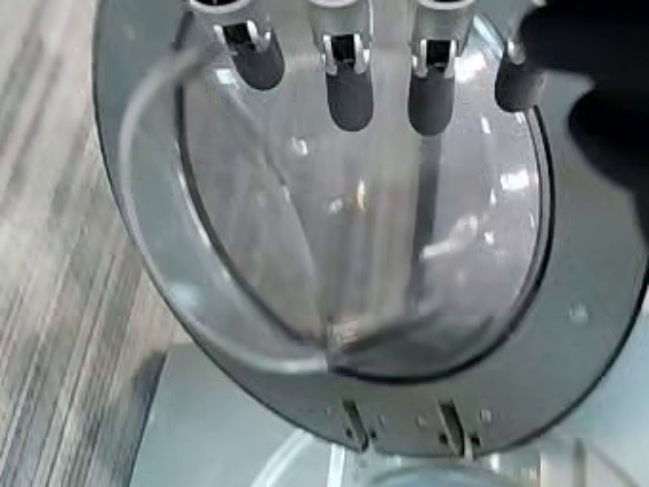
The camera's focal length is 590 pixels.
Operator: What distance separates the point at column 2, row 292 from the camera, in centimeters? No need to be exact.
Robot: About 64 centimeters.
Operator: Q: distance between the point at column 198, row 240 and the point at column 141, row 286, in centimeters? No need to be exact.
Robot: About 37 centimeters.
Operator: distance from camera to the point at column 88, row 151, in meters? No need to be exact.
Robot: About 0.72 meters.
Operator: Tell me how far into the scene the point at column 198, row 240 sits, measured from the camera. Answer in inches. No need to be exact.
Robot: About 16 inches.
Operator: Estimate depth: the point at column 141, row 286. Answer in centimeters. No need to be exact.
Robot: About 74 centimeters.
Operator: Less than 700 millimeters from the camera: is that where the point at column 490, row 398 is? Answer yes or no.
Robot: Yes.
